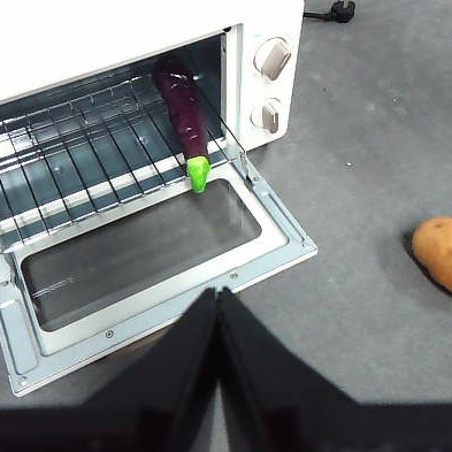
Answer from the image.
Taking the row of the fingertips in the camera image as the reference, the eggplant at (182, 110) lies above it.
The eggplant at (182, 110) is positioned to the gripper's left.
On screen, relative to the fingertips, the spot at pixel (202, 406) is lower.
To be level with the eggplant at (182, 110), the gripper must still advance 40.6 centimeters.
